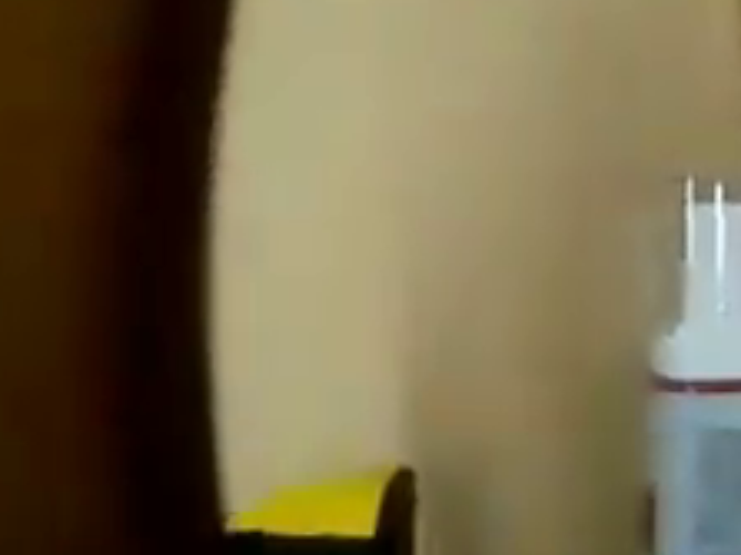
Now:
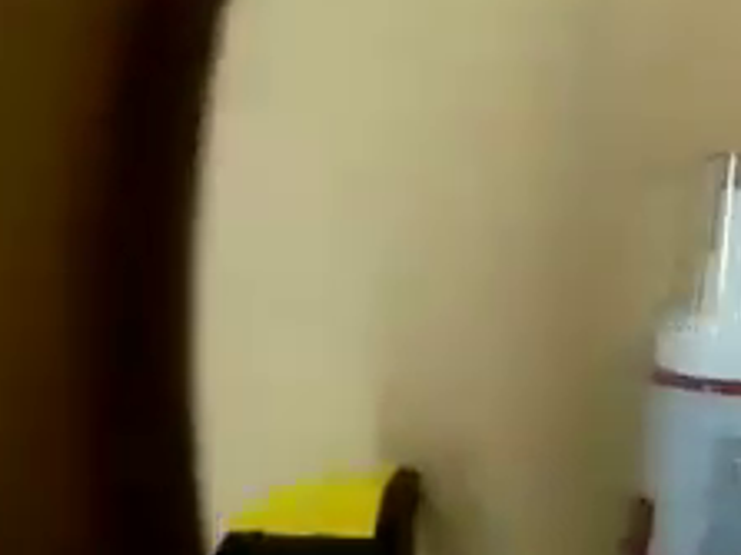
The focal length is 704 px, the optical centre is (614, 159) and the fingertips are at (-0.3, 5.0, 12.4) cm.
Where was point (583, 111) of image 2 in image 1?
[566, 121]
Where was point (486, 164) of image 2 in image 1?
[478, 175]
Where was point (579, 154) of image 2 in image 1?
[564, 165]
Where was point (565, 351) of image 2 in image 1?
[561, 349]
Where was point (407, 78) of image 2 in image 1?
[401, 94]
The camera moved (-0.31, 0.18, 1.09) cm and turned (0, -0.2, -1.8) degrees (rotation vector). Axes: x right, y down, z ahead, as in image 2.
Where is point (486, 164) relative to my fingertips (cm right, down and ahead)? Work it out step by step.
In image 1: (478, 175)
Lens distortion: small
Corrected for the turn = (478, 175) rotated by (0, 0.2, 1.8) degrees = (480, 171)
Shift in y = 171 − 164 = 7 px, too small to triangulate
Depth ≈ 13.7 cm
Right of the camera = (x − centre x) × depth / focal length = (486 − 614) × 13.7 / 704 = -2.5 cm
Down from the camera = (y − centre y) × depth / focal length = (164 − 159) × 13.7 / 704 = 0.1 cm
From the fingertips = (right, down, depth) − fingertips = (-2.5, 0.1, 13.7) − (-0.3, 5.0, 12.4) = (-2.2, -4.9, 1.3) cm
Between the fingers? no
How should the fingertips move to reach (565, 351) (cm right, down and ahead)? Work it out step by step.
In image 1: (561, 349)
Lens distortion: small
Corrected for the turn = (561, 349) rotated by (0, 0.2, 1.8) degrees = (558, 347)
Shift in x = 558 − 565 = -7 px, too small to triangulate
Depth ≈ 13.2 cm
Right of the camera = (x − centre x) × depth / focal length = (565 − 614) × 13.2 / 704 = -0.9 cm
Down from the camera = (y − centre y) × depth / focal length = (351 − 159) × 13.2 / 704 = 3.6 cm
From the fingertips = (right, down, depth) − fingertips = (-0.9, 3.6, 13.2) − (-0.3, 5.0, 12.4) = (-0.6, -1.4, 0.8) cm
Between the fingers? maybe
